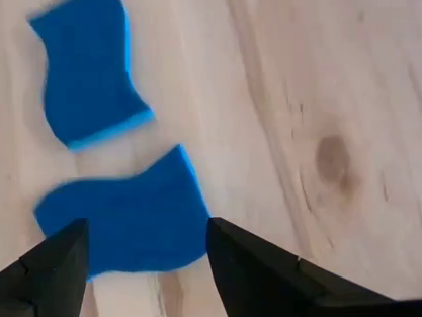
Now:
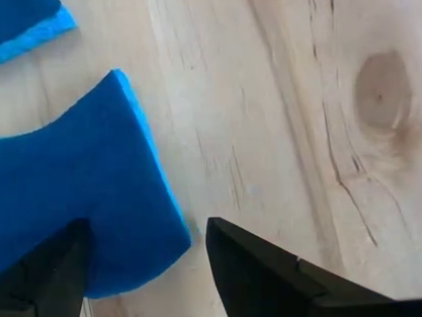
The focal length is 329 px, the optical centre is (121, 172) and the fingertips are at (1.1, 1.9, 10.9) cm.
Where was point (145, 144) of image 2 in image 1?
[196, 187]
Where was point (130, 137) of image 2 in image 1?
[186, 181]
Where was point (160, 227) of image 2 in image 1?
[200, 234]
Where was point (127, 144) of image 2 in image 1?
[184, 185]
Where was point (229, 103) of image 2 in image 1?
[243, 163]
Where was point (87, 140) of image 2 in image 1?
[162, 182]
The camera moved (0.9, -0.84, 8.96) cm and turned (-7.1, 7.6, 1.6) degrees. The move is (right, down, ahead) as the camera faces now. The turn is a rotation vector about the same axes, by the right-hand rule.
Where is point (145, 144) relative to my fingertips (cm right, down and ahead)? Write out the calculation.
Same point in image 1: (196, 187)
Lens distortion: small
Corrected for the turn = (196, 187) rotated by (7.1, -7.6, -1.6) degrees = (151, 145)
Shift in x = 151 - 145 = 6 px, too small to triangulate
Depth: about 10.5 cm
Right of the camera = (x - centre x) * depth / focal length = (145 - 121) * 10.5 / 329 = 0.8 cm
Down from the camera = (y - centre y) * depth / focal length = (144 - 172) * 10.5 / 329 = -0.9 cm
From the fingertips = (right, down, depth) - fingertips = (0.8, -0.9, 10.5) - (1.1, 1.9, 10.9) = (-0.3, -2.8, -0.4) cm
Would the fingertips close on that exact spot? no
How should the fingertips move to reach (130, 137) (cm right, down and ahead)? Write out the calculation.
Same point in image 1: (186, 181)
Lens distortion: small, but there's too little parallax to triangulate reliably
Depth: about 10.6 cm
Right of the camera = (x - centre x) * depth / focal length = (130 - 121) * 10.6 / 329 = 0.3 cm
Down from the camera = (y - centre y) * depth / focal length = (137 - 172) * 10.6 / 329 = -1.1 cm
From the fingertips = (right, down, depth) - fingertips = (0.3, -1.1, 10.6) - (1.1, 1.9, 10.9) = (-0.8, -3.0, -0.3) cm
Would the fingertips close on that exact spot? no
